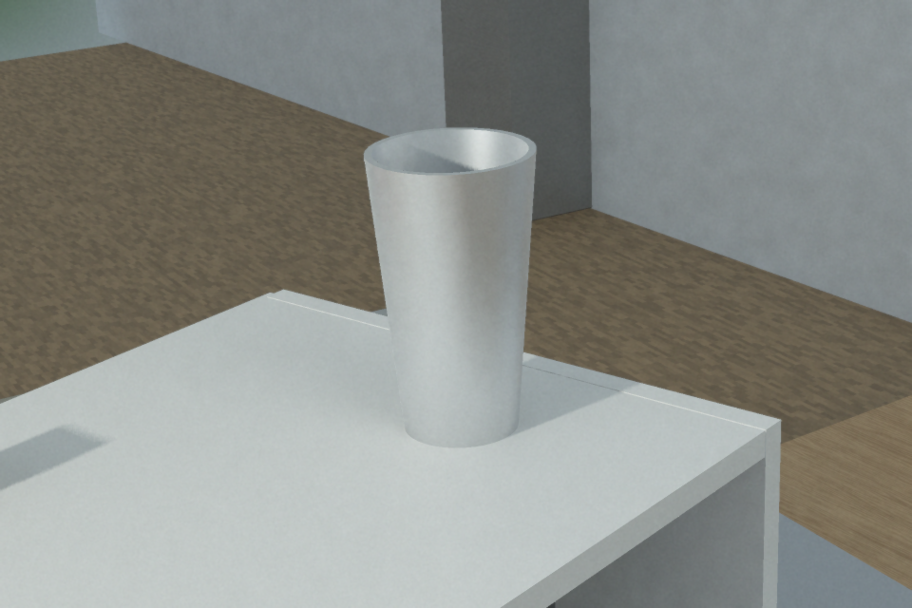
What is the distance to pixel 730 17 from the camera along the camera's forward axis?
11.463 ft

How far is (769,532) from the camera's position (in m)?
0.756

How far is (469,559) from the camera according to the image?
2.125 feet

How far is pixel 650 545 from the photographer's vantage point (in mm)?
794

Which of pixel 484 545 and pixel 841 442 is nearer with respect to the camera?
pixel 484 545

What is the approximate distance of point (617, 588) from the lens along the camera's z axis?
81.4cm

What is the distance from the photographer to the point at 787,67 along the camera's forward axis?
3401mm

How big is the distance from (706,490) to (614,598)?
0.408 feet

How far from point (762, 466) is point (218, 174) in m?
3.681

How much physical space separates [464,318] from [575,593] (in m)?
0.180

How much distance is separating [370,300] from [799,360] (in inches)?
32.59

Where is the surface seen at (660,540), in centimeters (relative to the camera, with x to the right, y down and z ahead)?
(8.7, 10.0, 78.9)

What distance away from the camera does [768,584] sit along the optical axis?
2.509ft

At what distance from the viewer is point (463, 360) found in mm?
717

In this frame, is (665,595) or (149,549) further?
(665,595)

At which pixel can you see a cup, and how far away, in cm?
(455,275), 70.1 cm

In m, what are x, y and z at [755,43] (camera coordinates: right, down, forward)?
(0.555, -0.483, 3.453)

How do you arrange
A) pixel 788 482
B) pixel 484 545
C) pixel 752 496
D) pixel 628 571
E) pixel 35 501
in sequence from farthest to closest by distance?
pixel 788 482, pixel 628 571, pixel 752 496, pixel 35 501, pixel 484 545
